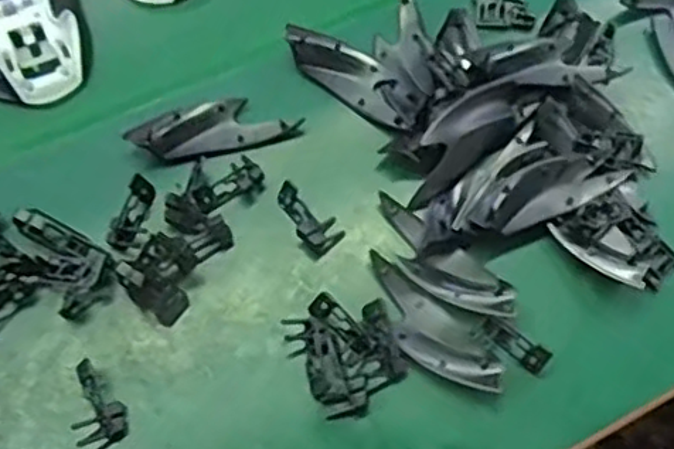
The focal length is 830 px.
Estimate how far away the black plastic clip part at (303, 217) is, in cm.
48.9
